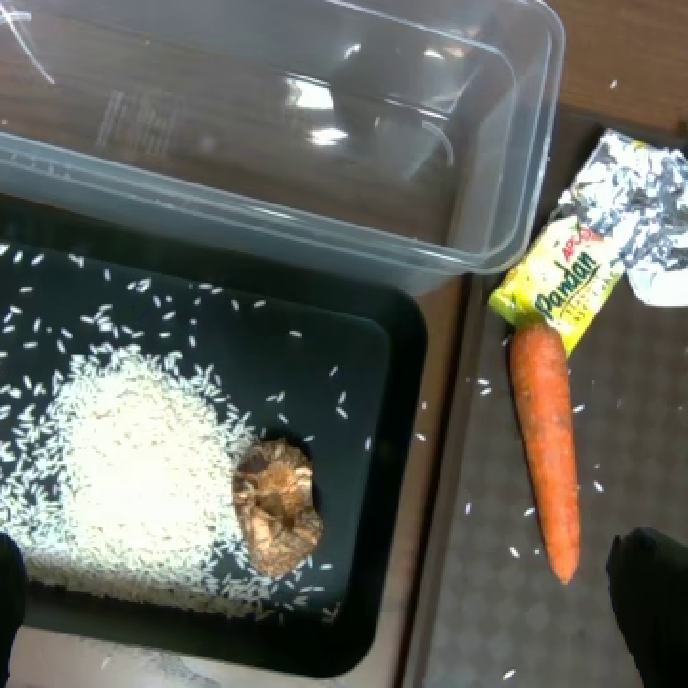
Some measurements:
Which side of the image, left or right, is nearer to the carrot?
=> right
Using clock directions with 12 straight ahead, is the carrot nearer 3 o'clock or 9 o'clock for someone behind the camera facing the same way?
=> 3 o'clock
